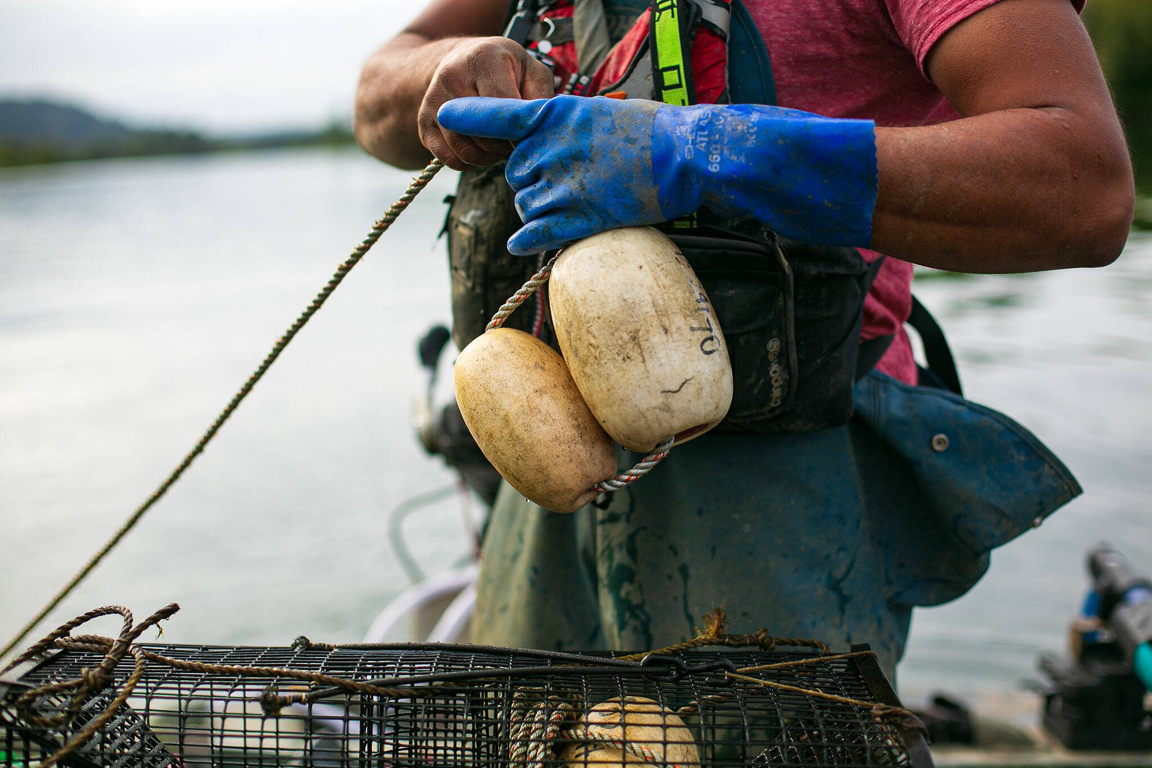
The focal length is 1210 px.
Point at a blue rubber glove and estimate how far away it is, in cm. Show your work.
Pixel: (676, 165)
Endpoints: (441, 123), (873, 179)
Span in the image = √((873 − 441)² + (179 − 123)²) = 436 px
Physical span ≈ 28.2 cm
Depth = focal length × physical span / span in the image = 1210 × 28.2 / 436 = 78.3 cm
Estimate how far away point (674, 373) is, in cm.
75.3
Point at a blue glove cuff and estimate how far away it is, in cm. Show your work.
Pixel: (770, 169)
Endpoints: (652, 144), (876, 190)
Span in the image = √((876 − 652)² + (190 − 144)²) = 229 px
Physical span ≈ 14.4 cm
Depth = focal length × physical span / span in the image = 1210 × 14.4 / 229 = 76.1 cm
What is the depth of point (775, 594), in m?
0.958
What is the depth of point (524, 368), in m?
0.787
